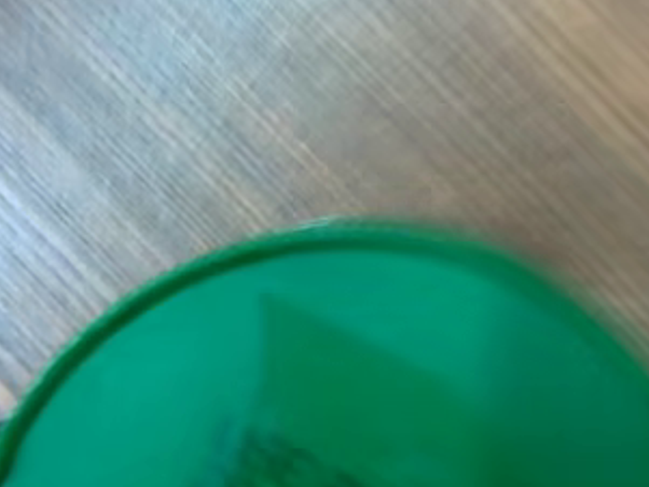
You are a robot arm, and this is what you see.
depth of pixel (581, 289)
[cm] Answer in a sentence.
It's 13.4 centimeters away.
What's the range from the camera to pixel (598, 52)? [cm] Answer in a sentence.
Its depth is about 13.4 centimeters.
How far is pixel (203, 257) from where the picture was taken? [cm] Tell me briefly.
Approximately 14.1 centimeters.
